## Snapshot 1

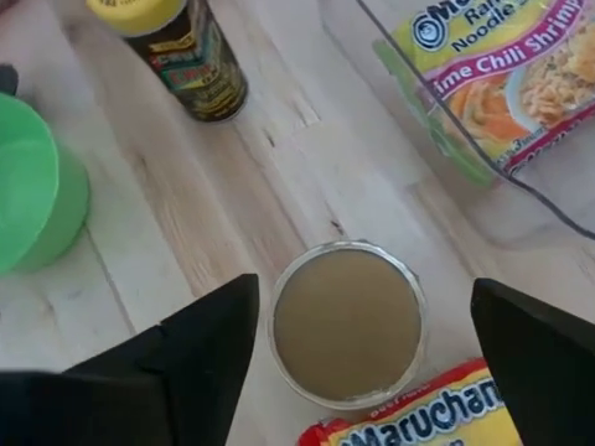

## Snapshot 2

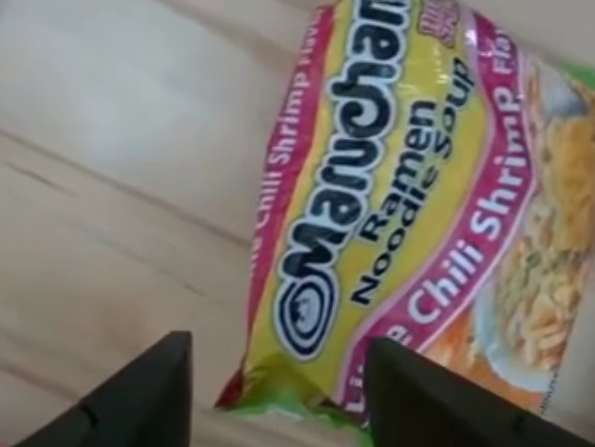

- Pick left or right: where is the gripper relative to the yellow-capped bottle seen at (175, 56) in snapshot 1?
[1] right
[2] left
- [1] right
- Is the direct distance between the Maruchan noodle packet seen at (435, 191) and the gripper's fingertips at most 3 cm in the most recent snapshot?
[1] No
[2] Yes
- [1] No
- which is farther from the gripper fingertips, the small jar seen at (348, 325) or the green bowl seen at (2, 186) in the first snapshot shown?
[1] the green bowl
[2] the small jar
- [1] the green bowl
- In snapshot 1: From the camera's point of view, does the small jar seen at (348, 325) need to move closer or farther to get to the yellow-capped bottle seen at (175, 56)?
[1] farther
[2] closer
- [1] farther
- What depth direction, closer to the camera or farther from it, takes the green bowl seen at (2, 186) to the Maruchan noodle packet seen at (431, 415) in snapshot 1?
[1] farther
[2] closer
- [2] closer
